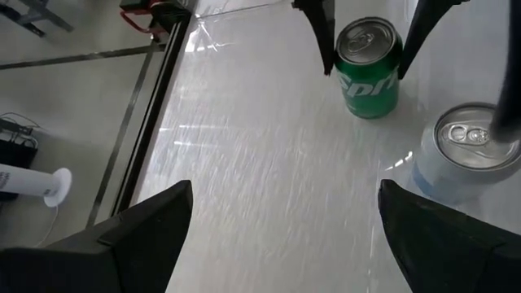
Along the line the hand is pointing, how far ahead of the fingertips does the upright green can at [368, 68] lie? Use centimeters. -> 16.0
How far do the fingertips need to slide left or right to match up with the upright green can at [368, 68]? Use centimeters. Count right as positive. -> +8.8
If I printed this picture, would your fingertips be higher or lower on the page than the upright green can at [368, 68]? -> lower
